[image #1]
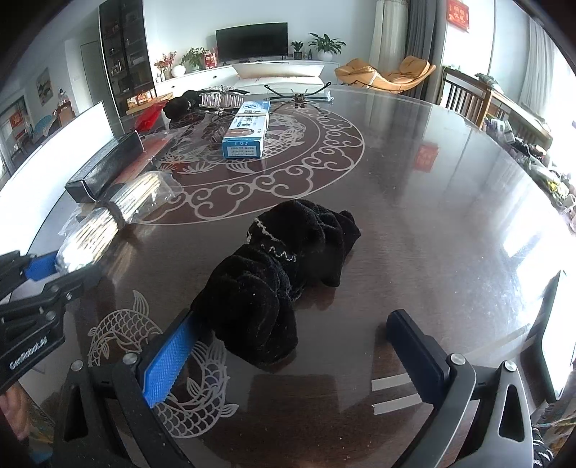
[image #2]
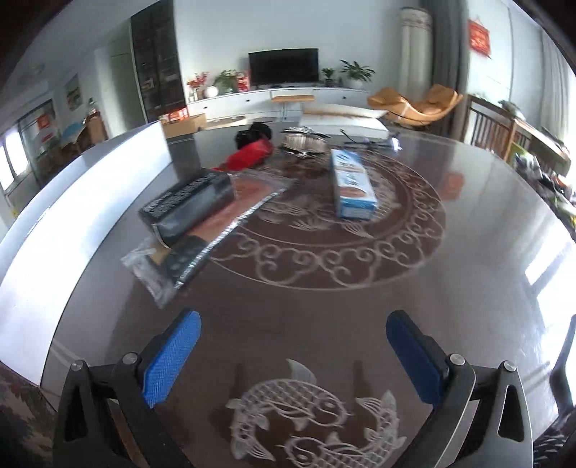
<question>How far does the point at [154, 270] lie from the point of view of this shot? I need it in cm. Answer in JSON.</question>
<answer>{"value_cm": 18.3}</answer>
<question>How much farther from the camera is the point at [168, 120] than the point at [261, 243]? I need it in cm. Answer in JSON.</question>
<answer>{"value_cm": 210.0}</answer>
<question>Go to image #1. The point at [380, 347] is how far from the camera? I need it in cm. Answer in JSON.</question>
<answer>{"value_cm": 10.1}</answer>
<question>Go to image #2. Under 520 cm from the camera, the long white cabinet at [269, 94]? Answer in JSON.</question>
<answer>{"value": true}</answer>
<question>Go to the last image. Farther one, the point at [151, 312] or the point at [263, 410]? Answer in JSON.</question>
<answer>{"value": "point at [151, 312]"}</answer>
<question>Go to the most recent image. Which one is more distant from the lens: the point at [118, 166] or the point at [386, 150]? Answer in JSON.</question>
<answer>{"value": "point at [386, 150]"}</answer>
